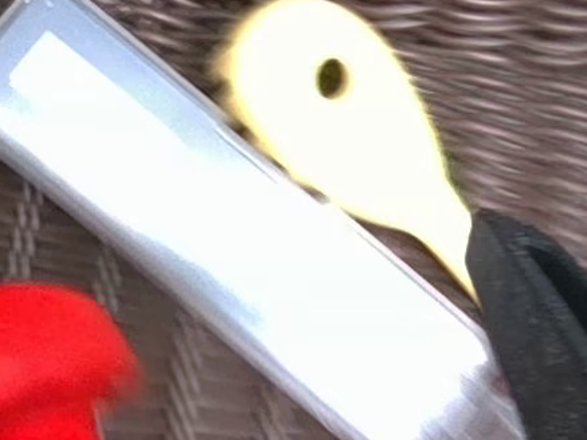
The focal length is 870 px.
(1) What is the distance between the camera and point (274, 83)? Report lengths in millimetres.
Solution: 202 mm
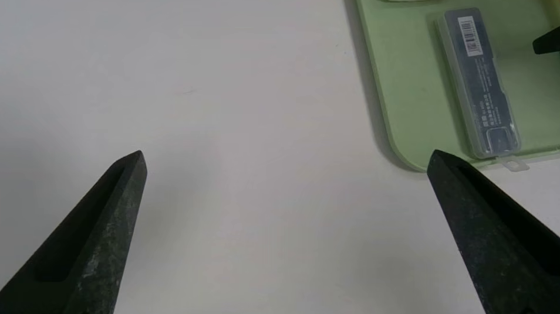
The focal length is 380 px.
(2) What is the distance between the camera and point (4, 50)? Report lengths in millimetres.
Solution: 283 mm
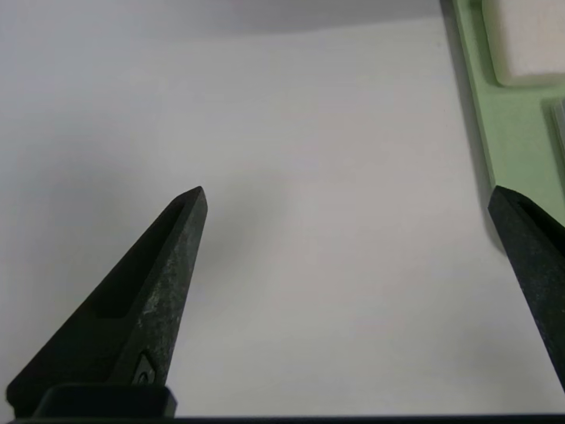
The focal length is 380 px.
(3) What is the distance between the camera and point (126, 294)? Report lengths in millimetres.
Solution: 83 mm
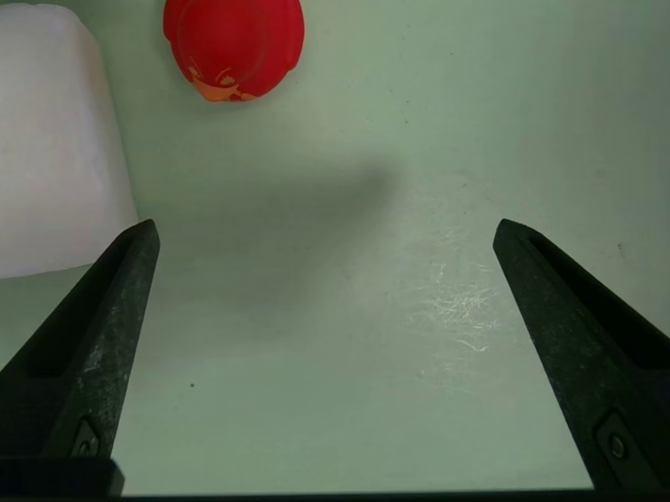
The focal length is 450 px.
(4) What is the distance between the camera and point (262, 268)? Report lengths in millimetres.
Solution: 179 mm
